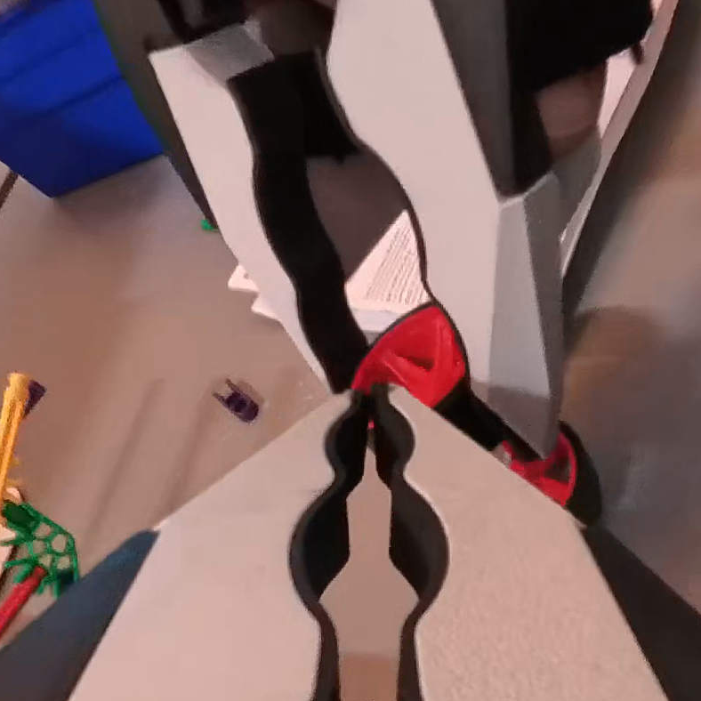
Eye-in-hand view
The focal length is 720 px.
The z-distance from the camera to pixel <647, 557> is 18.3 centimeters.
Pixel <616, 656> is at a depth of 7.1 centimeters.
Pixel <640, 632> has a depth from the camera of 7.4 centimeters.
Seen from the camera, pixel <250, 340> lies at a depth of 32.3 centimeters.
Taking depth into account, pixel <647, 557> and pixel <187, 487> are 18.1 centimeters apart.
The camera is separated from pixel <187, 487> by 29.0 centimeters.
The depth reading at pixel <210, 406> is 31.1 centimeters.
